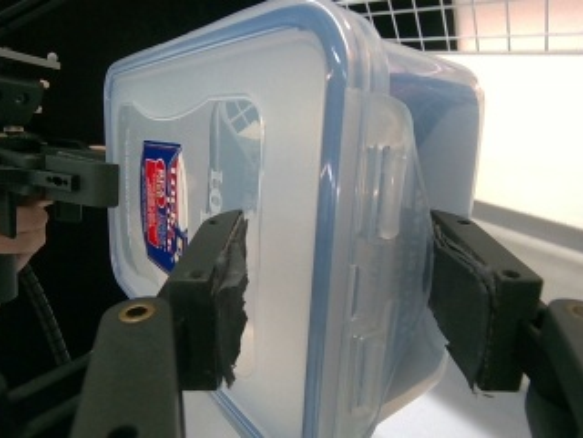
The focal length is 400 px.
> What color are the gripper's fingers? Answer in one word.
Black
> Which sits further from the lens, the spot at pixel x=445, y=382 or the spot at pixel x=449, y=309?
The spot at pixel x=445, y=382.
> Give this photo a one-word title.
Container
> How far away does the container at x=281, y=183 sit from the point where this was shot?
0.090m.
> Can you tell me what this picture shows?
A clear plastic container with a blue-edged lid and a red and blue label sits between the black fingers of a gripper, with part of another gripper and a hand at the left.
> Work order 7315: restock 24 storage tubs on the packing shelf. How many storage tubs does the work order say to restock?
24 storage tubs
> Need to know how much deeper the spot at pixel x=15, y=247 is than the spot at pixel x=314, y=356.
0.196m.
